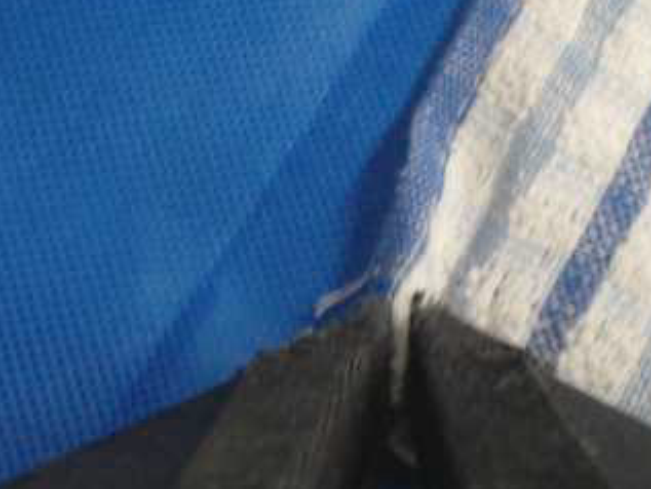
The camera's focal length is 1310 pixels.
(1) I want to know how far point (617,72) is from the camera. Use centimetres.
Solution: ~16.9 centimetres.
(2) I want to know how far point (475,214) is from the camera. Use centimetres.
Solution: ~16.3 centimetres.
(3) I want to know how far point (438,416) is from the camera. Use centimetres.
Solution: ~12.0 centimetres.
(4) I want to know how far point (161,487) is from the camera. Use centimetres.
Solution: ~9.8 centimetres.
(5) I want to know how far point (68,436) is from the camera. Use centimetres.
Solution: ~15.2 centimetres.
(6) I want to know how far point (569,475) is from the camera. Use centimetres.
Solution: ~10.0 centimetres.
